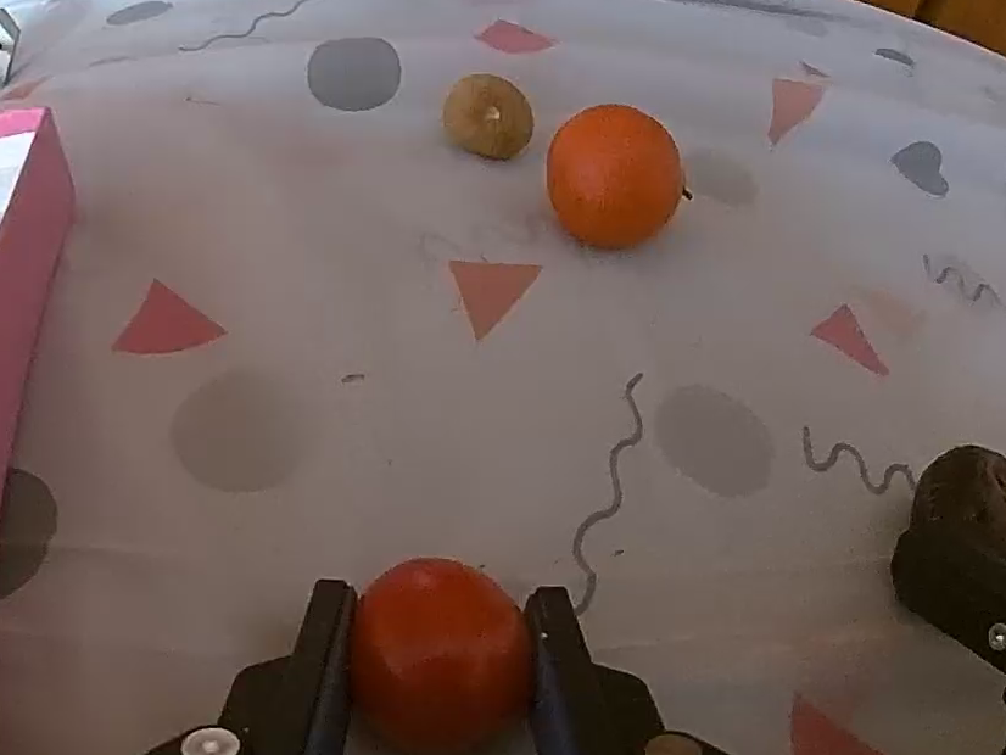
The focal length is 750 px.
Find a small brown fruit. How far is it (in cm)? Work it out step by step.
Pixel: (485, 113)
Endpoints: (445, 100), (533, 131)
Size in the image = sqrt((533 - 445)^2 + (131 - 100)^2) = 93 px
Real size ≈ 2.8 cm
Depth = focal length * real size / size in the image = 750 * 2.8 / 93 = 22.6 cm
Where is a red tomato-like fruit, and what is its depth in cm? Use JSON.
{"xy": [443, 669], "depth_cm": 10.0}
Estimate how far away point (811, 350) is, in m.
0.183
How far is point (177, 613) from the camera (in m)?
0.120
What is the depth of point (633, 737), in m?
0.081
